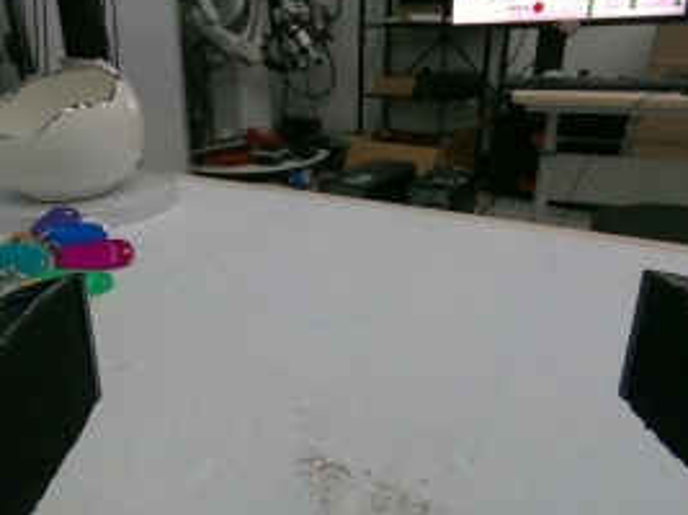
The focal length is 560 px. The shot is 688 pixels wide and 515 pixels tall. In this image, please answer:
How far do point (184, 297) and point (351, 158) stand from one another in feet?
7.922

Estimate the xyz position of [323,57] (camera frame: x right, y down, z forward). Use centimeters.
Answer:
(-12.4, -111.3, 315.1)

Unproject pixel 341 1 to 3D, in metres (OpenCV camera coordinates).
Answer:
(-0.023, -1.390, 3.077)

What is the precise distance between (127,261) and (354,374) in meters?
0.185

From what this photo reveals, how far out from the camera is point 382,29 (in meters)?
3.160

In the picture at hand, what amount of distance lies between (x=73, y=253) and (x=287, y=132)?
2607 mm

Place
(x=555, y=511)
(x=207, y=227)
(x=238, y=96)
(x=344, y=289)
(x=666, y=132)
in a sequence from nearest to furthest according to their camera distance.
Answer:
(x=555, y=511), (x=344, y=289), (x=207, y=227), (x=666, y=132), (x=238, y=96)

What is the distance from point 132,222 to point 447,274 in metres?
0.244

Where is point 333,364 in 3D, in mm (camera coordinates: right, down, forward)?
(-5, 46, 242)

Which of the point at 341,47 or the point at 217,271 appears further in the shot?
the point at 341,47

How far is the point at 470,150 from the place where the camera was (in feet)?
8.736

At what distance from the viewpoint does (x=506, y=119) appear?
252.6cm

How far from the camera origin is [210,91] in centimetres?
269.9

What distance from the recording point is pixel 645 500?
0.571 ft

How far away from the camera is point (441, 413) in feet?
0.693

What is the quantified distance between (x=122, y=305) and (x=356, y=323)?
0.126 meters

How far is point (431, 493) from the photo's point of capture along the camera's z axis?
173mm

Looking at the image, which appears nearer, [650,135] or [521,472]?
[521,472]

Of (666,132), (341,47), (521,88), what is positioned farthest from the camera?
(341,47)

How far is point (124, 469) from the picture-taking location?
0.178 metres

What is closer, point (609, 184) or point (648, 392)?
point (648, 392)

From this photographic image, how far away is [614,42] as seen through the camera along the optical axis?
2.637 meters

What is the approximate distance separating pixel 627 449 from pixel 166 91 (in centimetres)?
213.9
